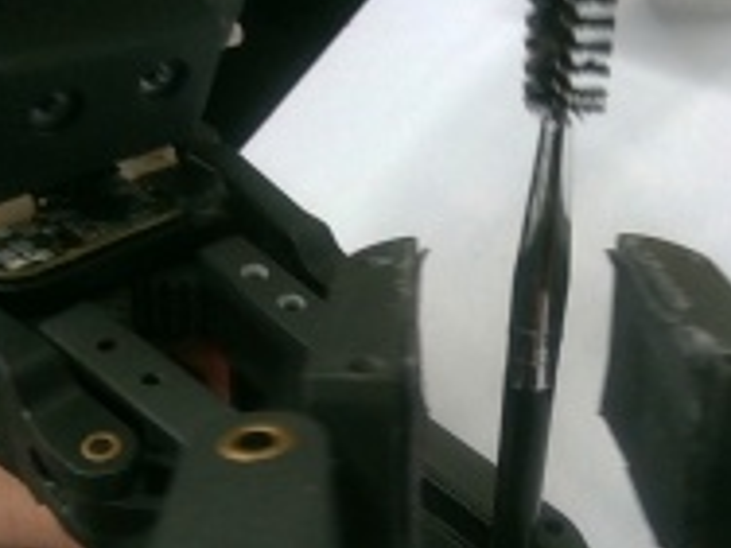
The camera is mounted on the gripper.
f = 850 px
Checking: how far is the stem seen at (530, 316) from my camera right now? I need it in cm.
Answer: Roughly 9.2 centimeters from the viewpoint.
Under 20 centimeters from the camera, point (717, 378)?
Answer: yes
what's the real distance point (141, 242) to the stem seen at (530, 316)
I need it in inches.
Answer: About 3.3 inches, straight-line.
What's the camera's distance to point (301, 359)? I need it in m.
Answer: Roughly 0.145 meters from the viewpoint.
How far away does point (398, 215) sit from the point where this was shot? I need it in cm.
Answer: Roughly 34.0 centimeters from the viewpoint.
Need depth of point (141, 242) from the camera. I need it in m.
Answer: That's 0.153 meters.
